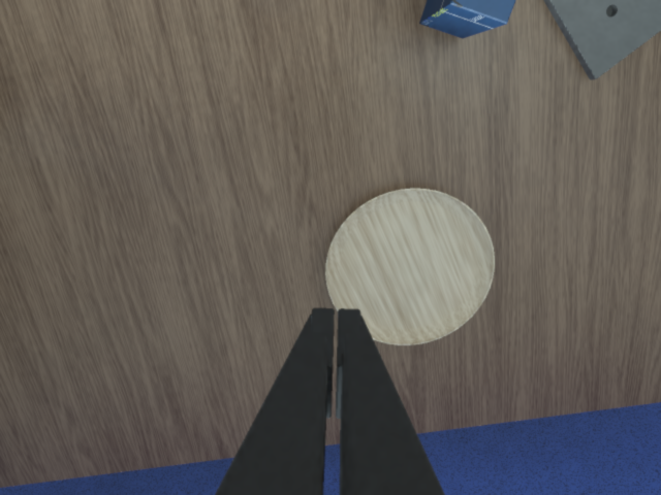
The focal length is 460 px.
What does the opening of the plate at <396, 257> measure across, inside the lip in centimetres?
14.4
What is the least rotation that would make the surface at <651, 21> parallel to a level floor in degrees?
0
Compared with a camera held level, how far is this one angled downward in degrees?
71
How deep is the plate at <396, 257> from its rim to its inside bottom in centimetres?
0.8
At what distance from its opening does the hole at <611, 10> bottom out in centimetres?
0.7
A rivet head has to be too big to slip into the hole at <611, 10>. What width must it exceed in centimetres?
0.8
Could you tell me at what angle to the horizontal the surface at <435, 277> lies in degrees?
0
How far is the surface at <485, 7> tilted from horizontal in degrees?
1
